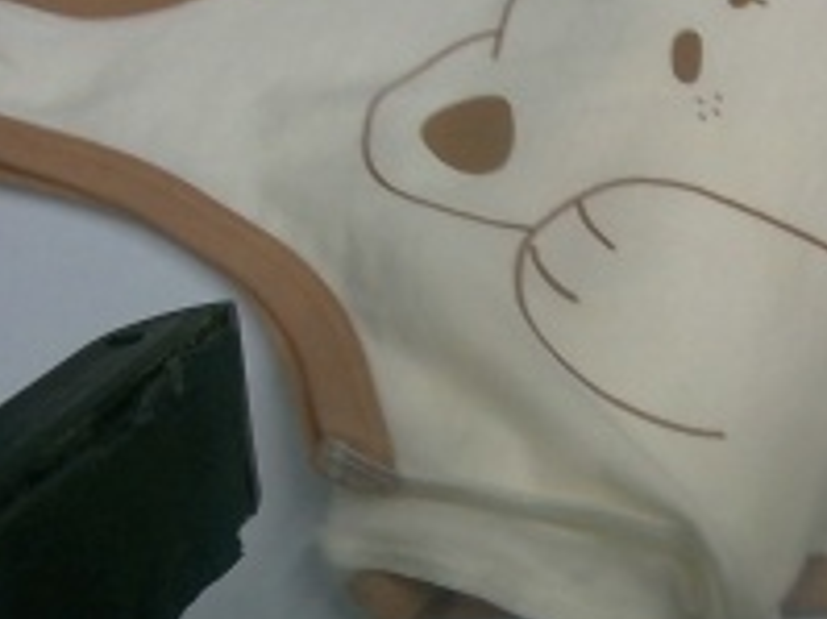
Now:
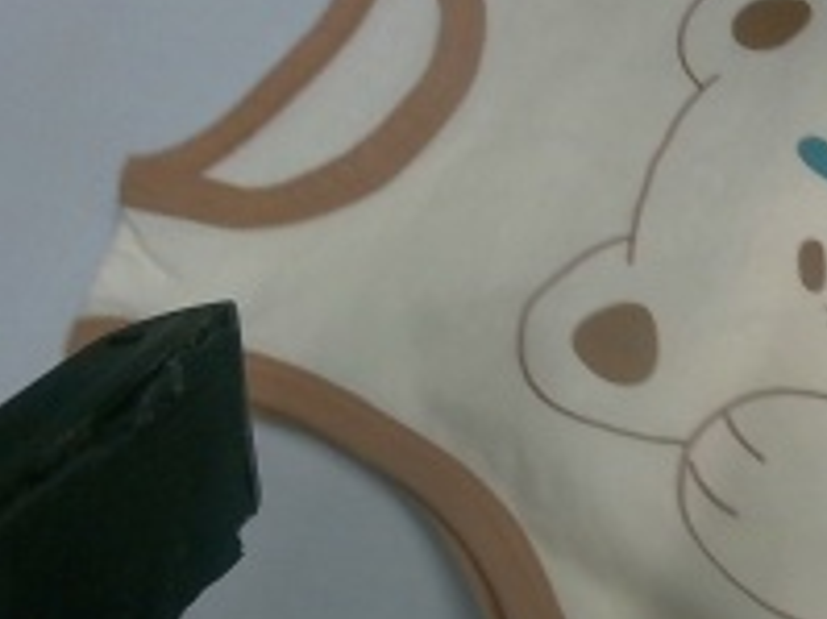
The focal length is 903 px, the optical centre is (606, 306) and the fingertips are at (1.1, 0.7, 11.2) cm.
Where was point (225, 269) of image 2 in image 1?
[60, 57]
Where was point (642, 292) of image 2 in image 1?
[503, 85]
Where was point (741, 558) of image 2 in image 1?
[577, 344]
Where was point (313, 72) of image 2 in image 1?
out of view
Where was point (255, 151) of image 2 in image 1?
out of view
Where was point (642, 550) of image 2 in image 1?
[470, 331]
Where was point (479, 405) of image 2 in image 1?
[317, 191]
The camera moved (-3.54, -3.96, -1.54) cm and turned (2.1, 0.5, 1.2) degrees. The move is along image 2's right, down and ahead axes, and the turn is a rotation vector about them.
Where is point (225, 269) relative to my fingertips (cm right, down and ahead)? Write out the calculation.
Same point in image 1: (60, 57)
Lens distortion: small
With the camera's turn undone = (60, 57) rotated by (-2.1, -0.5, -1.2) degrees = (50, 103)
Shift in x = 50 - 225 = -175 px
Pixels from centre = 50 - 606 = -556 px
Depth = (focal length · move right - pixels from centre · move ahead) / shift = (903 · (-3.54) - (-556) · (-1.54)) / (-175) = (-3196.62 - 856.24) / (-175) = -4052.86 / (-175) = 23.2 cm
Right of the camera = (x - centre x) · depth / focal length = (225 - 606) · 23.2 / 903 = -9.8 cm
Down from the camera = (y - centre y) · depth / focal length = (269 - 306) · 23.2 / 903 = -1.0 cm
Offset = (right, down, depth) - fingertips = (-9.8, -1.0, 23.2) - (1.1, 0.7, 11.2) = (-10.9, -1.7, 12.0) cm
Between the fingers? no
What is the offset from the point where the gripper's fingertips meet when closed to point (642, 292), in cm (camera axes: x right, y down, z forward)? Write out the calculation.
Same point in image 1: (503, 85)
Lens distortion: small
With the camera's turn undone = (503, 85) rotated by (-2.1, -0.5, -1.2) degrees = (492, 122)
Shift in y = 122 - 292 = -170 px
Pixels from centre = 122 - 306 = -184 px
Depth = (focal length · move down - pixels from centre · move ahead) / shift = (903 · (-3.96) - (-184) · (-1.54)) / (-170) = (-3575.88 - 283.36) / (-170) = -3859.24 / (-170) = 22.7 cm
Right of the camera = (x - centre x) · depth / focal length = (642 - 606) · 22.7 / 903 = 0.9 cm
Down from the camera = (y - centre y) · depth / focal length = (292 - 306) · 22.7 / 903 = -0.4 cm
Offset = (right, down, depth) - fingertips = (0.9, -0.4, 22.7) - (1.1, 0.7, 11.2) = (-0.2, -1.1, 11.5) cm
Between the fingers? no
